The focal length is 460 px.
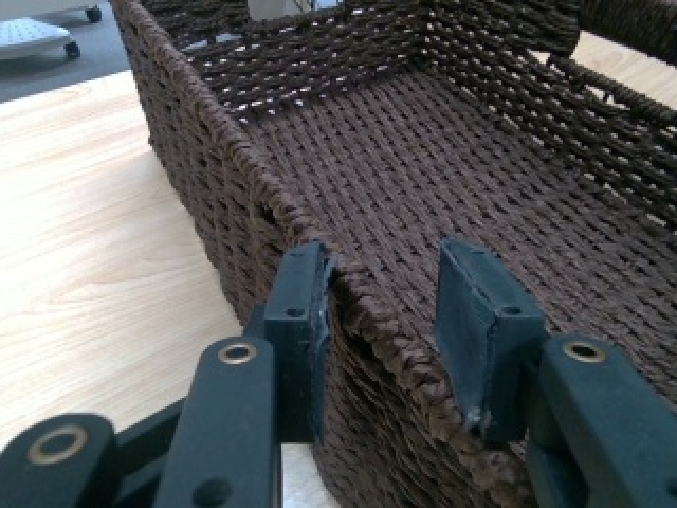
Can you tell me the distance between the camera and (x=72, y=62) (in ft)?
5.268

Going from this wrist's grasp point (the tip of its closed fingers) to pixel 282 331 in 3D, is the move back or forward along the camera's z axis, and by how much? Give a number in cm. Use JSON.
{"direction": "back", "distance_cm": 3.7}

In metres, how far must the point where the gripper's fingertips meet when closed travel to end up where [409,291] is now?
0.131

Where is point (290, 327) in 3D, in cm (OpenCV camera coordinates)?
(-0.8, 1.2, 7.6)

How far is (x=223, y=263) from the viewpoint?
0.736 feet

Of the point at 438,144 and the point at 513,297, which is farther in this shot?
the point at 438,144

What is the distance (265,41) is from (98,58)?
164.6cm

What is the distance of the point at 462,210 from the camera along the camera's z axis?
28.2 cm

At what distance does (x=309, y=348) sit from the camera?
0.076m

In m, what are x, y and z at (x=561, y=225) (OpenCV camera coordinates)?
(0.135, -0.017, 0.277)

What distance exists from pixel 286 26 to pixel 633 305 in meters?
0.284

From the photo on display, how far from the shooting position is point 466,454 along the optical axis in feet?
0.250

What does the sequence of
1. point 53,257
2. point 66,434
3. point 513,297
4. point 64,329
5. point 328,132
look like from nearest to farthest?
point 66,434, point 513,297, point 64,329, point 53,257, point 328,132

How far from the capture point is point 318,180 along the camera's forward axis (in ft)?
0.980

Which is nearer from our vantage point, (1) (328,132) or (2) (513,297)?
(2) (513,297)

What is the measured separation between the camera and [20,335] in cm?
22.8

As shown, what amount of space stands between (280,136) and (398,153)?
8.6 cm

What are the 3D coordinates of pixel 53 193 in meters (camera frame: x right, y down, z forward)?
(-0.189, -0.040, 0.300)

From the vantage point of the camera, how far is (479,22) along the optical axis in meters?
0.348

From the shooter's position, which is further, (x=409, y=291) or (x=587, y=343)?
(x=409, y=291)

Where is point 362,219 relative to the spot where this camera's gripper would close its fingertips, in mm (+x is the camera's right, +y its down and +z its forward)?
(5, -27, 162)

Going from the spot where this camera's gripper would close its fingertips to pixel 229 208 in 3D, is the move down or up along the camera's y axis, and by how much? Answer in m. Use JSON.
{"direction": "up", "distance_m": 0.024}

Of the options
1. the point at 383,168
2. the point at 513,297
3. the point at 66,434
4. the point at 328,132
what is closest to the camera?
the point at 66,434

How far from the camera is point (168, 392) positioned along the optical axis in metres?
0.211

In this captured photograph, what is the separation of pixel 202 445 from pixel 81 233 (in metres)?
0.267

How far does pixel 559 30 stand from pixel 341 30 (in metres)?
0.153

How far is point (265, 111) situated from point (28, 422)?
0.248 meters
